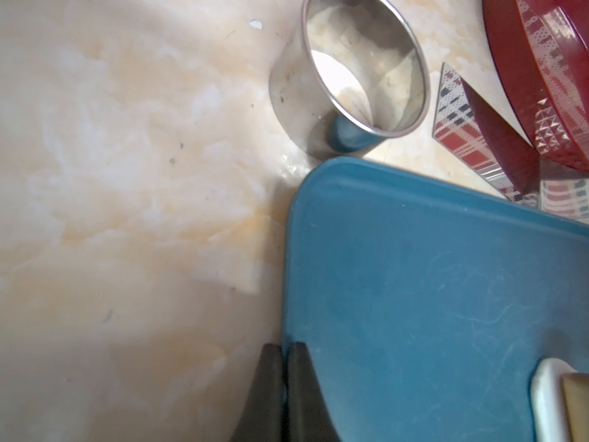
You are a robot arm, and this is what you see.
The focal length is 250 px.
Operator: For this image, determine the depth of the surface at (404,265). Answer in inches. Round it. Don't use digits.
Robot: five inches
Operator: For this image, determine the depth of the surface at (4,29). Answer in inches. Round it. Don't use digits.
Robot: three inches
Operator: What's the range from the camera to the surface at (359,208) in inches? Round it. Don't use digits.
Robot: five inches
